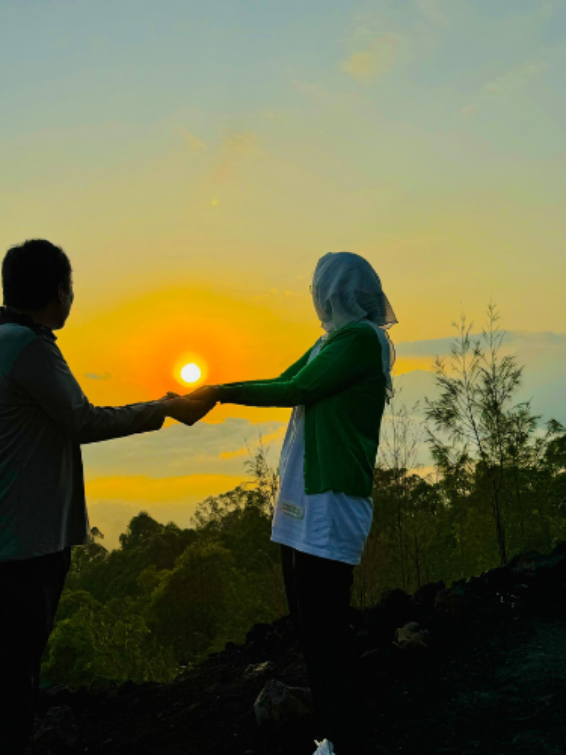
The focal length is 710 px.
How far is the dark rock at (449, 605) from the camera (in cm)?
579.7
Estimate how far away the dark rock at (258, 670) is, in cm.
513.9
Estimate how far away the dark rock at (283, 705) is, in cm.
410.9
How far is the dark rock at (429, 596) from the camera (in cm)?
620.3
